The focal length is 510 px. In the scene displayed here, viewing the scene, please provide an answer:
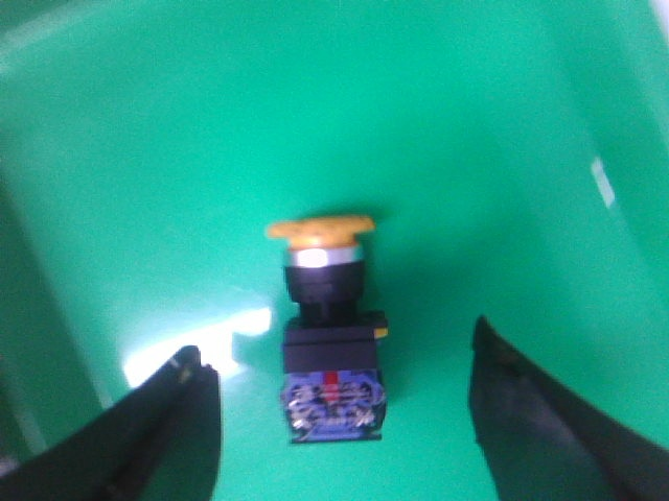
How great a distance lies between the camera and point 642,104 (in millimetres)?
167

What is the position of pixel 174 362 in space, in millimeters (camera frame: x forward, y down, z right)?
(102, 24, -31)

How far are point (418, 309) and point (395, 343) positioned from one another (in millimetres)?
16

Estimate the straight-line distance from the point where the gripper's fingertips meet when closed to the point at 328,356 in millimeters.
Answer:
58

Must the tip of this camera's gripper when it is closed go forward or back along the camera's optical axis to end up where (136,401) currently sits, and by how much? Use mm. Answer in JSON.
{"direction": "back", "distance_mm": 29}

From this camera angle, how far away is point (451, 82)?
0.20 m

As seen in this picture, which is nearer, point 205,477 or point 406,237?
point 205,477

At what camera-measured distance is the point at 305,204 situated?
0.20 metres

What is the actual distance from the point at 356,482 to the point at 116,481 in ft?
0.51

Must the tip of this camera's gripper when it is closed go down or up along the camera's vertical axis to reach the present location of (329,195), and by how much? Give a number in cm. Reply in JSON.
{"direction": "up", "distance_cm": 4.9}

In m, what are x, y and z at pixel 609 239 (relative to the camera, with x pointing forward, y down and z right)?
(0.194, 0.000, 0.104)

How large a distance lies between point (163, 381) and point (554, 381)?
7.0 cm

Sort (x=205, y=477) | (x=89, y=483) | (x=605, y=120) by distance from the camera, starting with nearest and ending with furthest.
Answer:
(x=89, y=483) → (x=205, y=477) → (x=605, y=120)

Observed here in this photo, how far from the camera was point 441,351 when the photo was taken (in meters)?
0.20

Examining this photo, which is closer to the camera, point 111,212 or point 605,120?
point 605,120

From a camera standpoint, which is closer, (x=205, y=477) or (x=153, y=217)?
(x=205, y=477)

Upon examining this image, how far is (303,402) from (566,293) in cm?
10.8

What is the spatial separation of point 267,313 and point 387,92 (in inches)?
3.94

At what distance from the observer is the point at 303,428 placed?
174mm

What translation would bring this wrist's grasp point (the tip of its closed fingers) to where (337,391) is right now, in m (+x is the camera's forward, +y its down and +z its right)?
(0.056, 0.020, -0.001)

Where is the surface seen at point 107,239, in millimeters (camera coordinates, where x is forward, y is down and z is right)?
(208, 0, -90)

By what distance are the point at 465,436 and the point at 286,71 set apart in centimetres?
16.0

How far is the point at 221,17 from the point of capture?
0.21 meters

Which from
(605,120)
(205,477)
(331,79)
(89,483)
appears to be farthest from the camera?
(331,79)

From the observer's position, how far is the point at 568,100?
194 millimetres

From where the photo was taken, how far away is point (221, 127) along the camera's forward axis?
207 mm

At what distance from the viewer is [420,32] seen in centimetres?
20.4
